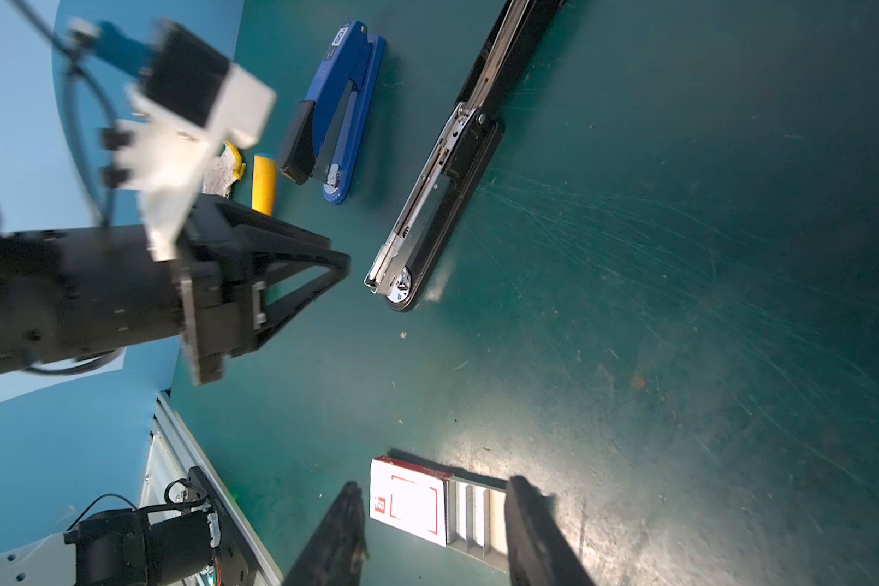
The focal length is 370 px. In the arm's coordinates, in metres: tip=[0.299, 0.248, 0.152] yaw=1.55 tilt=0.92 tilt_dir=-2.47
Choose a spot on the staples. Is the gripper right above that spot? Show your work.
Staples: pixel (469, 519)
Spot straight below the gripper: (587, 426)
Offset right in the picture ≈ -0.077 m
Offset up in the picture ≈ -0.061 m
Picture right, in the arm's axes = (cos(yaw), sin(yaw)) = (cos(1.55), sin(1.55)) = (0.021, 1.000)
Picture up, in the arm's axes = (-sin(yaw), cos(yaw)) = (-1.000, 0.021)
Move = offset right * picture right + offset up * picture up = -0.077 * (0.021, 1.000) + (-0.061) * (-1.000, 0.021) = (0.059, -0.078) m
Target = tip + move = (0.299, 0.248) + (0.059, -0.078) = (0.358, 0.170) m
Length of the move = sqrt(0.059^2 + (-0.078)^2) = 0.098 m
Lined up (within 0.02 m)? 0.098 >= 0.02, so no
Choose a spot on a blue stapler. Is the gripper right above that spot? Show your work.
Blue stapler: pixel (339, 113)
Spot straight below the gripper: (587, 426)
Offset right in the picture ≈ -0.209 m
Offset up in the picture ≈ 0.260 m
Picture right, in the arm's axes = (cos(yaw), sin(yaw)) = (cos(1.55), sin(1.55)) = (0.021, 1.000)
Picture up, in the arm's axes = (-sin(yaw), cos(yaw)) = (-1.000, 0.021)
Move = offset right * picture right + offset up * picture up = -0.209 * (0.021, 1.000) + 0.260 * (-1.000, 0.021) = (-0.264, -0.204) m
Target = tip + move = (0.299, 0.248) + (-0.264, -0.204) = (0.035, 0.044) m
Length of the move = sqrt((-0.264)^2 + (-0.204)^2) = 0.334 m
Lined up (within 0.02 m)? 0.334 >= 0.02, so no
